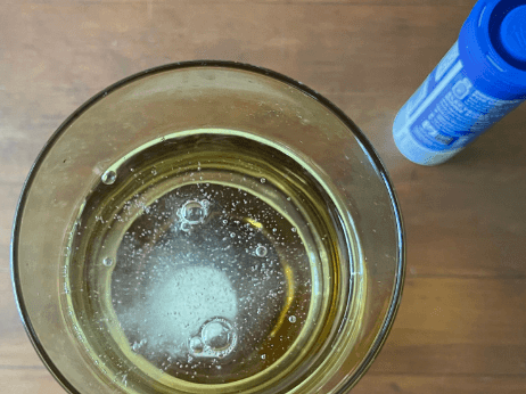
Find the depth of the spot at pixel (512,145). A rough figure will do.
Answer: 18 cm
Distance of the glass of liquid near (206,256) from the lens? A rough figure will do.
Answer: 17 cm
Give me the depth of the spot at pixel (392,133). A rough figure will do.
Answer: 18 cm
How far does the camera sit from the spot at pixel (511,165)? A rough figure will do.
Answer: 18 cm
how far away is the spot at pixel (188,269) from the camera in this shot
A rough figure will do.
Answer: 17 cm
Report the point-to-point distance between the spot at pixel (392,133) and the glass of liquid near (206,256). A rough figure will do.
Answer: 6 cm
